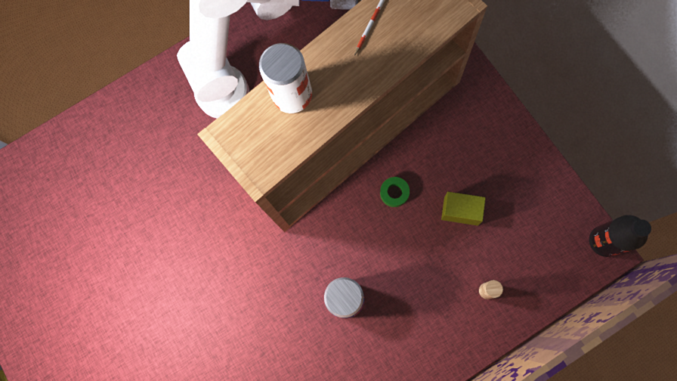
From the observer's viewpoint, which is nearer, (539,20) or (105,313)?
(105,313)

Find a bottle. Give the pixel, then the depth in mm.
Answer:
(619,236), 1056 mm

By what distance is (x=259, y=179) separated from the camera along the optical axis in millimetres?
925

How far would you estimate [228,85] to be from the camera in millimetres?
1168

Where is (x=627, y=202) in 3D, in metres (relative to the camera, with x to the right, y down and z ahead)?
(0.901, 0.039, 1.806)

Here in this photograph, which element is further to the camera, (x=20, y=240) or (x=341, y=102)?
(x=20, y=240)

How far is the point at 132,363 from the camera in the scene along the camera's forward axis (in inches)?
46.47

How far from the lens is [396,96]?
110.1cm

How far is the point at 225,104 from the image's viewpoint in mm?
1258

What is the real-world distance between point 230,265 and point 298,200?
197 millimetres

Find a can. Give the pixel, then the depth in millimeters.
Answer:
(344, 298), 1077 millimeters

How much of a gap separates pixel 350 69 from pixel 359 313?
501 mm

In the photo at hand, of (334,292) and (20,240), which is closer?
(334,292)

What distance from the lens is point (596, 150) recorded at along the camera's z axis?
1.794 metres

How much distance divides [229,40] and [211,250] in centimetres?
48.4

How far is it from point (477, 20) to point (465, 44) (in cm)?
9.5

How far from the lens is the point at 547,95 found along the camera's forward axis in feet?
6.143

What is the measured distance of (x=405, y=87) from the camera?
3.622ft

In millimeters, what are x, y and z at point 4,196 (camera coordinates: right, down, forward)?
(-735, 14, 1276)
